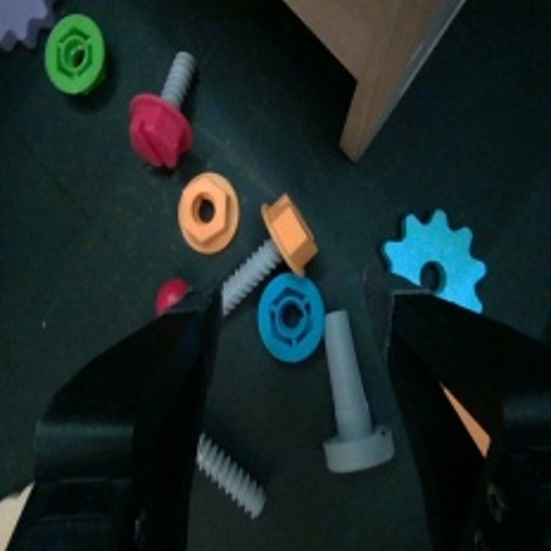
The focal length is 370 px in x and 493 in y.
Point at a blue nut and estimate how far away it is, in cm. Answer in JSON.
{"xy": [290, 314], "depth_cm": 17.1}
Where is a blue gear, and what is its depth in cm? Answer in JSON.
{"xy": [442, 260], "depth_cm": 17.1}
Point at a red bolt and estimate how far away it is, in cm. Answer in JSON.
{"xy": [153, 117], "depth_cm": 15.3}
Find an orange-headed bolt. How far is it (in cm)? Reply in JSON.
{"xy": [290, 231], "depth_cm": 14.9}
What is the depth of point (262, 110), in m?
0.18
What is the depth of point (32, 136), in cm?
18.0
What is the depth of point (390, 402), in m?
0.17
